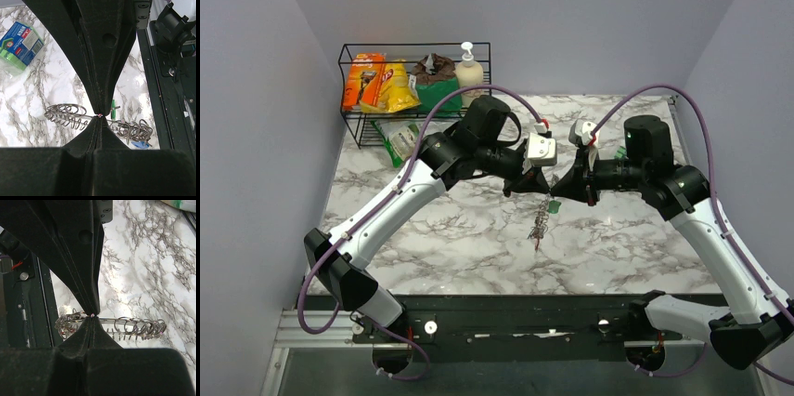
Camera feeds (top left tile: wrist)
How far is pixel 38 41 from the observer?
20.04 inches

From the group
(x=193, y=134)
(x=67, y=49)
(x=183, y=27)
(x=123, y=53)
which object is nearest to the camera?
(x=67, y=49)

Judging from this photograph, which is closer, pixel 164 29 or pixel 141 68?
pixel 164 29

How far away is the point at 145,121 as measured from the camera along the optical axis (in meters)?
0.438

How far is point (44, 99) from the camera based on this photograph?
48.4cm

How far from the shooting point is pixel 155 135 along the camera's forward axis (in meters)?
0.427

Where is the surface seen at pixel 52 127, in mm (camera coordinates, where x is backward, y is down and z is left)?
(-458, 83, 128)

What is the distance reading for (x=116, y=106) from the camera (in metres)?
0.460

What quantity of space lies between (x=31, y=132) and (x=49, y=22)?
0.432 meters

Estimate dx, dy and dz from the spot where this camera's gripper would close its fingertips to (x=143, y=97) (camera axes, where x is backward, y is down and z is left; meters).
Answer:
(-0.310, -0.022, -0.131)

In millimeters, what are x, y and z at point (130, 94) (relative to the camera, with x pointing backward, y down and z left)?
(-465, -10, -94)

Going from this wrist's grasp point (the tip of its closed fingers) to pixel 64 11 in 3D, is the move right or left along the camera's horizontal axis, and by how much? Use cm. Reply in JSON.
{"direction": "left", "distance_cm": 1.7}

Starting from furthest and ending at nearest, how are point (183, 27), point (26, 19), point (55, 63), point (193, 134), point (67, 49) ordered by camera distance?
point (26, 19), point (55, 63), point (193, 134), point (183, 27), point (67, 49)

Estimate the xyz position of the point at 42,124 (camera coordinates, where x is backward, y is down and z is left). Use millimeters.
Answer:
(-463, 75, 158)

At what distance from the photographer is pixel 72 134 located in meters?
0.447

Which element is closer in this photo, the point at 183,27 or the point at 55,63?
the point at 183,27

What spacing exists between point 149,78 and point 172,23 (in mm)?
164

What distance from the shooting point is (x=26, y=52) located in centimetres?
48.7

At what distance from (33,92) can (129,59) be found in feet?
1.017

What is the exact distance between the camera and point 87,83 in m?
0.119

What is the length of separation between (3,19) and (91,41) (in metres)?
0.640

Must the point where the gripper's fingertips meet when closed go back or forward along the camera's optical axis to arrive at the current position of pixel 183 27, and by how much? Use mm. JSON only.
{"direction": "forward", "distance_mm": 202}

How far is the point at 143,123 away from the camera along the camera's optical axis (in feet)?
1.418

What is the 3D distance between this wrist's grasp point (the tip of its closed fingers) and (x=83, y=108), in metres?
0.316

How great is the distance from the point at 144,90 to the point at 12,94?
40.0cm

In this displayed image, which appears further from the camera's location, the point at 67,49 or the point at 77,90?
the point at 77,90
